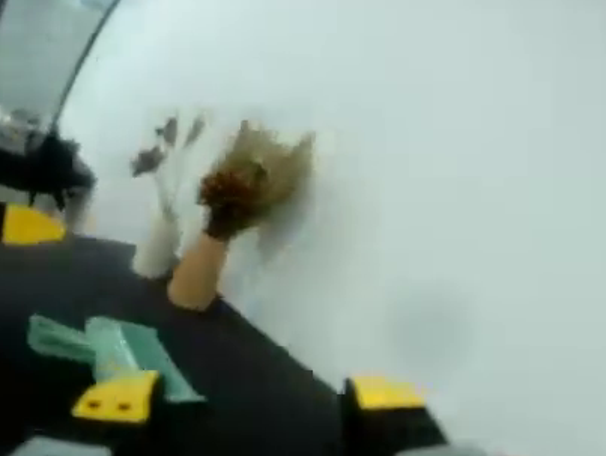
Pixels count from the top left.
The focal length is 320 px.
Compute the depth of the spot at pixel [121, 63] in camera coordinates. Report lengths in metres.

Somewhere near 1.217 metres.

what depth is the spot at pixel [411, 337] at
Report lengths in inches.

Its depth is about 18.5 inches.

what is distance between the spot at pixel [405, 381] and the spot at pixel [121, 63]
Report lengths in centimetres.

Approximately 167.7 centimetres.

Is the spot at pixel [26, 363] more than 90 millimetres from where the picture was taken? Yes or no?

yes

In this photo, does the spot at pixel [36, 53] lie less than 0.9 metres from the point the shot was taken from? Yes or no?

no

